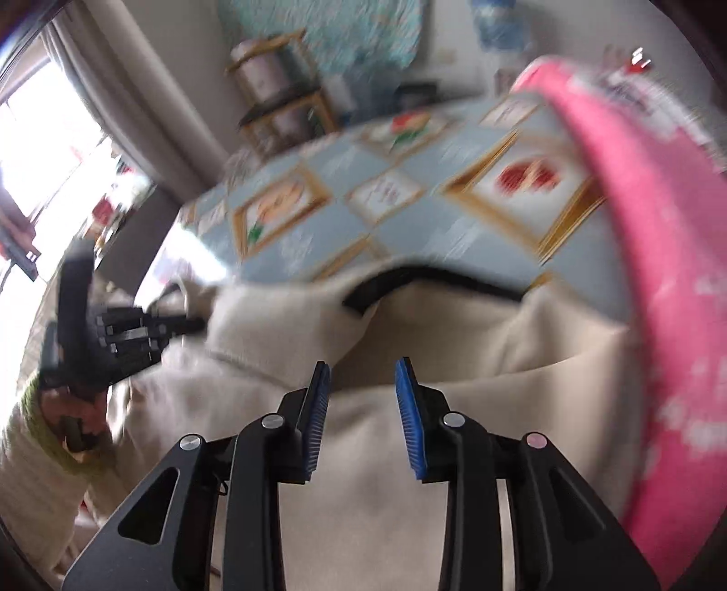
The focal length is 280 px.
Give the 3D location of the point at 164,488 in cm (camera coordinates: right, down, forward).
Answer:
(-5.2, 5.0, 4.8)

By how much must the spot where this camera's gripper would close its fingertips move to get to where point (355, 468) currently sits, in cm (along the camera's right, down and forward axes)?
(-0.4, 5.3, 0.1)

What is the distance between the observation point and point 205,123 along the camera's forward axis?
114.9cm

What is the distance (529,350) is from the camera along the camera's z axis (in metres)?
0.126

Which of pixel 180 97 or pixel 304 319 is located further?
pixel 180 97

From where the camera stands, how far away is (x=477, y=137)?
272 mm

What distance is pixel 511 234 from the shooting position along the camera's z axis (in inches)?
7.30

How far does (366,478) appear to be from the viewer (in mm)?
126

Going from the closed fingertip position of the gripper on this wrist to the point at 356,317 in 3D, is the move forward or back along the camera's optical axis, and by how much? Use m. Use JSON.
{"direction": "forward", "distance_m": 0.045}

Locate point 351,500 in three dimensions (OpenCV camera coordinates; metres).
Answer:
(-0.005, 0.108, 0.123)

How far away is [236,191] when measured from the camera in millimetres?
417

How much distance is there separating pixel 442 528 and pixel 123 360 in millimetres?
238

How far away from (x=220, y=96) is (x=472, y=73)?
4.852ft

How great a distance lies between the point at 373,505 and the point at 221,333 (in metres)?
0.163

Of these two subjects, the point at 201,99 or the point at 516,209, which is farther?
the point at 201,99

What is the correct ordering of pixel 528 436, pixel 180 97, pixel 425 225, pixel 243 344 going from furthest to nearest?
1. pixel 180 97
2. pixel 425 225
3. pixel 243 344
4. pixel 528 436

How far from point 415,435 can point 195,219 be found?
1.677 feet

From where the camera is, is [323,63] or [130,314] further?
[323,63]

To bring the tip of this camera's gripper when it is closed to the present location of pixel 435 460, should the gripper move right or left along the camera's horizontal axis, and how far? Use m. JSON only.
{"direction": "right", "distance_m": 0.019}

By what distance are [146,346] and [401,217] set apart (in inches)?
9.99

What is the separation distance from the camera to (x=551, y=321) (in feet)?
0.413

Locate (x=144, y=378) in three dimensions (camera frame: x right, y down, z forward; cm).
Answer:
(-23.2, 8.3, 22.6)

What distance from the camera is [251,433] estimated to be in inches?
2.74

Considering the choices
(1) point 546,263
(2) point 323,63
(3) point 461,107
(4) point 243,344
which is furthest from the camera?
(2) point 323,63

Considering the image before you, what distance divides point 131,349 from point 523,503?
0.838 ft

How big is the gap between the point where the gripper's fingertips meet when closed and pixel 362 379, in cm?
4.4

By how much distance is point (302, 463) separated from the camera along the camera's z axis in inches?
2.59
